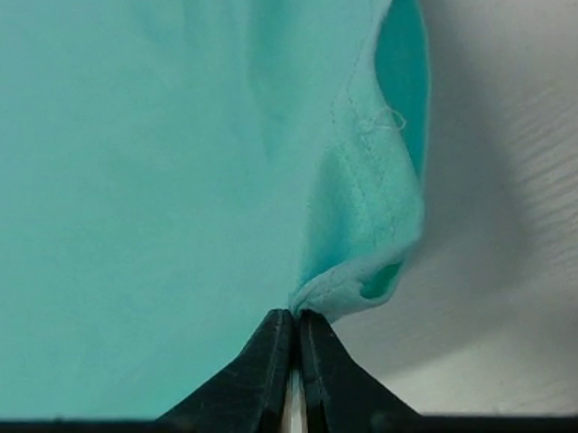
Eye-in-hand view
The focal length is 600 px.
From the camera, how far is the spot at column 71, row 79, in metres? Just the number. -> 0.301
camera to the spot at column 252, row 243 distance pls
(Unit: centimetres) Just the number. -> 24.7
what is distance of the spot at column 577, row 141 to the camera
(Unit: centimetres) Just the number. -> 18.6
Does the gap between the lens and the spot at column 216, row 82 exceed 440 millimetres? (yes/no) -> No
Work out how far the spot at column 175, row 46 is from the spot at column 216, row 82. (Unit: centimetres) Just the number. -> 2.9
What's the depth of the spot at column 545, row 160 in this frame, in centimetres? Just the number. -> 19.1
